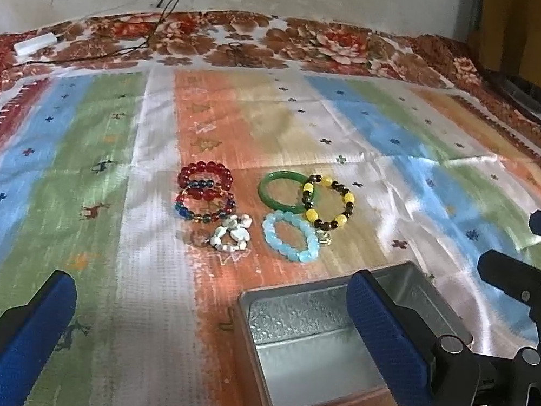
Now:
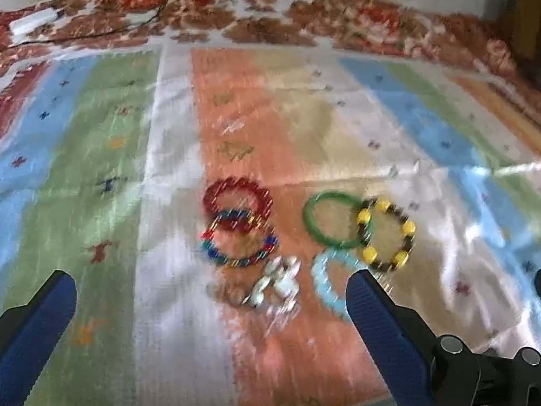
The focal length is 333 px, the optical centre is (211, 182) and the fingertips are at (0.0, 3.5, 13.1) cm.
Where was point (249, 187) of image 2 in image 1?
[215, 168]
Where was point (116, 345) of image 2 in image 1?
[104, 269]
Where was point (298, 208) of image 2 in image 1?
[254, 184]
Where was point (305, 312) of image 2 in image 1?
[255, 253]
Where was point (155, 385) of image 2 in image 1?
[132, 294]
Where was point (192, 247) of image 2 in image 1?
[166, 207]
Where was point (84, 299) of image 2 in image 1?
[81, 241]
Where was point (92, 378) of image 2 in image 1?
[82, 290]
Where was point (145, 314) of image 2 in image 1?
[127, 248]
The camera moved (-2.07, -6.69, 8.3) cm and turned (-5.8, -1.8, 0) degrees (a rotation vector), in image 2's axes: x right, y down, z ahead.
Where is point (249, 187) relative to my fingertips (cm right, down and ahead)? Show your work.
Same point in image 1: (215, 168)
Lens distortion: small
Without the rotation = (215, 168) rotated by (5.8, 1.8, 0) degrees = (226, 134)
Shift in y = 134 - 187 = -53 px
Pixels from centre = 134 - 182 = -48 px
Depth = (focal length · move down - pixels from centre · move ahead) / shift = (333 · (-6.69) - (-48) · 8.3) / (-53) = (-2227.77 - (-398.4)) / (-53) = -1829.37 / (-53) = 34.5 cm
Right of the camera = (x - centre x) · depth / focal length = (249 - 211) · 34.5 / 333 = 3.9 cm
Down from the camera = (y - centre y) · depth / focal length = (187 - 182) · 34.5 / 333 = 0.5 cm
From the fingertips = (right, down, depth) - fingertips = (3.9, 0.5, 34.5) - (0.0, 3.5, 13.1) = (3.9, -3.0, 21.4) cm
Is that point where the fingertips would close? no
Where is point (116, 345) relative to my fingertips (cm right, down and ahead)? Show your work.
Same point in image 1: (104, 269)
Lens distortion: too large to triangulate
Estimated depth ≈ 21.1 cm
Right of the camera ≈ -6.8 cm
Down from the camera ≈ 11.7 cm
From the fingertips = (right, down, depth) - fingertips = (-6.8, 11.7, 21.1) - (0.0, 3.5, 13.1) = (-6.8, 8.2, 8.0) cm
Is that point where the fingertips would close? no
